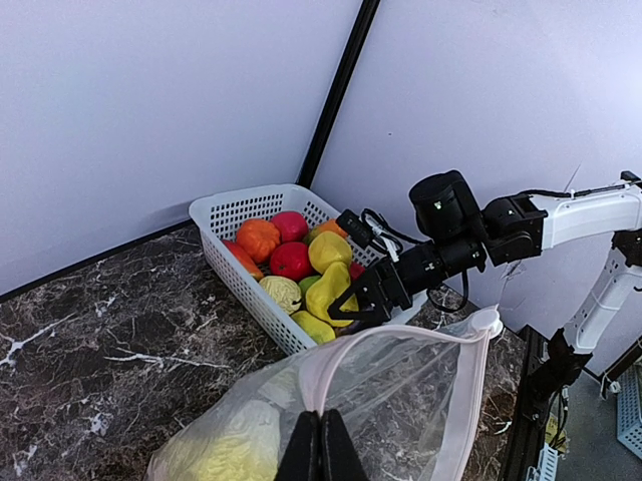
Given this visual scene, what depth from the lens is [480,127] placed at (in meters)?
0.675

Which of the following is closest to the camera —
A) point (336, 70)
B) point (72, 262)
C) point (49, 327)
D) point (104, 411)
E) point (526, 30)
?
point (104, 411)

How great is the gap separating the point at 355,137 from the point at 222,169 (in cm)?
37.0

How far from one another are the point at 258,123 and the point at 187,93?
0.213m

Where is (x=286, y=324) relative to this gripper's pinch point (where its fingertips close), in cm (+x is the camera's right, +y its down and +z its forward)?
(-3.3, 4.2, 30.1)

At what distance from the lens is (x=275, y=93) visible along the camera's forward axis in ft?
2.235

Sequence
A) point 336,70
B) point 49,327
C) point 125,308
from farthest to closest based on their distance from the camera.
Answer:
1. point 336,70
2. point 125,308
3. point 49,327

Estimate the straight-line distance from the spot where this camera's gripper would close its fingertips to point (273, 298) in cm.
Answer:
37.4

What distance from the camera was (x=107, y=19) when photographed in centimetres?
32.2

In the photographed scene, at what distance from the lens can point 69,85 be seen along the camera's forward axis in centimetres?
33.6

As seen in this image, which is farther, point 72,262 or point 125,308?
point 72,262

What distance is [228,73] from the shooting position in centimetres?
55.0

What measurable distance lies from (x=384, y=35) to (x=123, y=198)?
27.13 inches

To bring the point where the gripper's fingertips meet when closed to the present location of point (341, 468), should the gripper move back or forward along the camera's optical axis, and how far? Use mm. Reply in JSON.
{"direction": "back", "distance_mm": 30}

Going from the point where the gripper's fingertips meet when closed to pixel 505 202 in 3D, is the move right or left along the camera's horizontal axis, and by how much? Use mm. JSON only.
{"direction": "right", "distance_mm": 235}

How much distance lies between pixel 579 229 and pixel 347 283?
1.064 ft

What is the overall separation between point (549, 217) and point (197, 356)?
0.479 metres

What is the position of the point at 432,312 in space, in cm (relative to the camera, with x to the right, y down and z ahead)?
(24.6, 14.4, 66.6)

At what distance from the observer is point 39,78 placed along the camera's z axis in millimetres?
295

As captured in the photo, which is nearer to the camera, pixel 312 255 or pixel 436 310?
pixel 312 255

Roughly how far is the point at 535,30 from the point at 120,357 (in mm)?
947

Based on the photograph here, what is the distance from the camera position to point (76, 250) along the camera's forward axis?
1.584 ft

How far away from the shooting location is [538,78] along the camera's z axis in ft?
1.841

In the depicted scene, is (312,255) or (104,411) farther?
(312,255)

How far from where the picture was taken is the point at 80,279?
44.8 centimetres

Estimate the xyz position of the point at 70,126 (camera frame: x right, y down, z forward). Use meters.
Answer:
(-0.330, -0.157, 0.371)

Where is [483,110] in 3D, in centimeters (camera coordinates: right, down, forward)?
(37.7, -29.0, 65.9)
